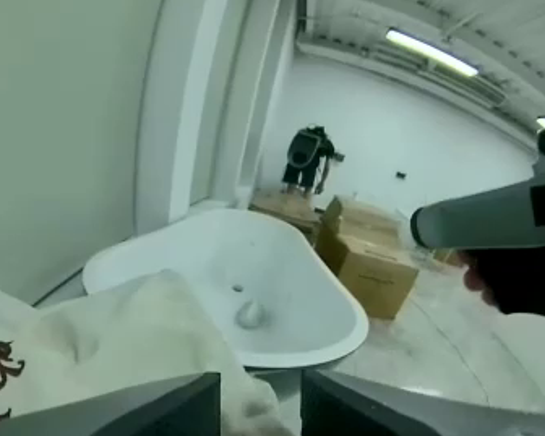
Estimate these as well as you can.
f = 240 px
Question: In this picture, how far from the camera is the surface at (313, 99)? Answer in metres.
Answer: The camera is 3.77 m from the surface at (313, 99).

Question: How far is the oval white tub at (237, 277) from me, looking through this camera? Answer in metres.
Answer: Depth: 1.42 m.

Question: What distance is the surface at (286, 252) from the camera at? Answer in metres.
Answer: Approximately 1.32 m.

